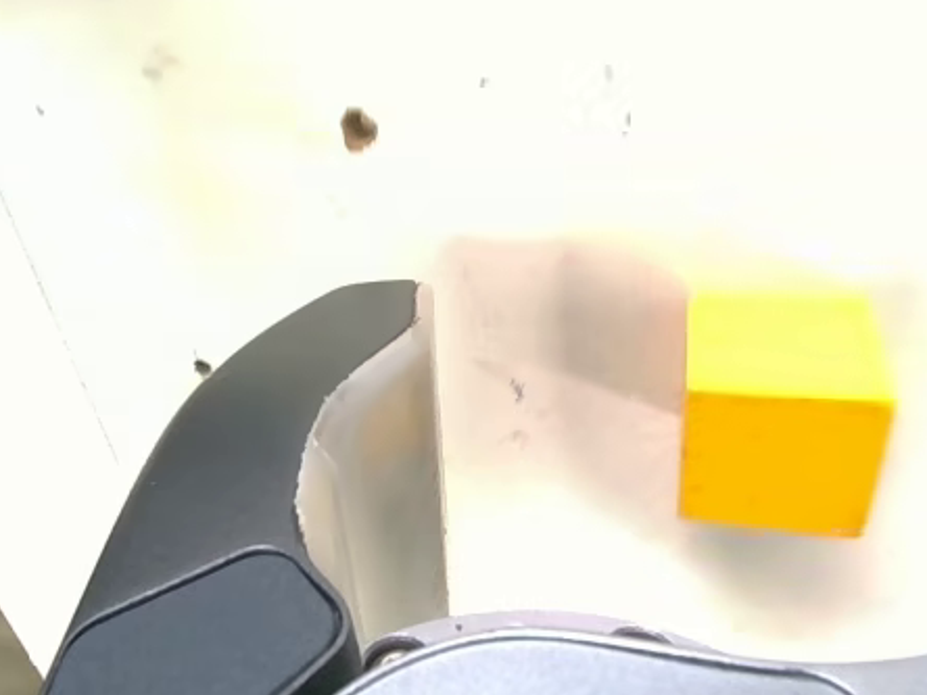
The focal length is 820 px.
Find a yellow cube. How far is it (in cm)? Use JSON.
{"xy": [790, 391], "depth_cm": 16.7}
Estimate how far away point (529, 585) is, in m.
0.279
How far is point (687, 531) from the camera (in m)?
0.246
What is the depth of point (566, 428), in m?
0.236
